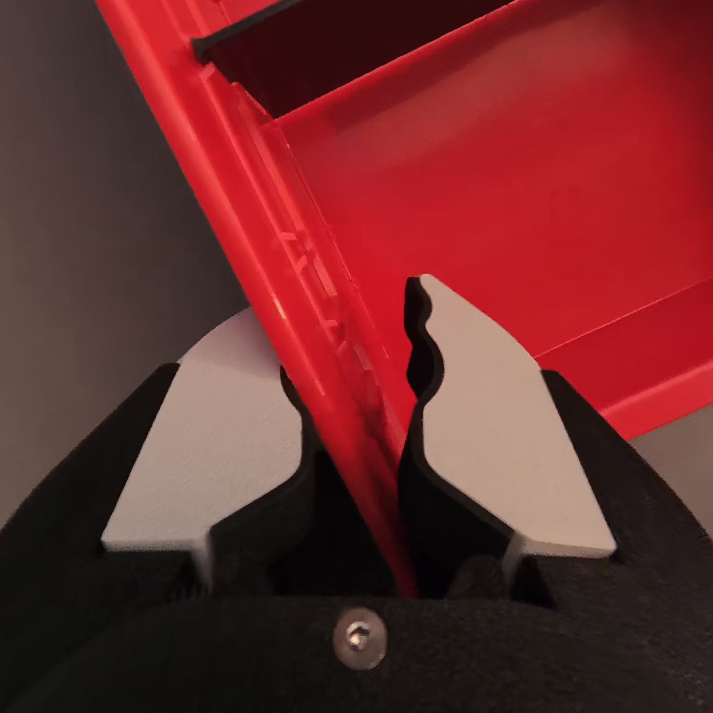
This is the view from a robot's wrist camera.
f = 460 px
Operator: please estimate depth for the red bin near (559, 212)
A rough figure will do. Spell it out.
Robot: Eighteen centimetres.
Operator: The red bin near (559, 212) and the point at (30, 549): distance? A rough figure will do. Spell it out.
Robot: Nineteen centimetres.
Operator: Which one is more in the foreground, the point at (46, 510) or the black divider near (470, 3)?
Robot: The point at (46, 510).
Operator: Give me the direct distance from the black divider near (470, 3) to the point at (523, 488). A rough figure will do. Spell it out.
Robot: Fifteen centimetres.
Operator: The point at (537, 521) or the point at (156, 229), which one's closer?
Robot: The point at (537, 521).
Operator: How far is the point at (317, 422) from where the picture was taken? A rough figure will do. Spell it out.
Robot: Ten centimetres.
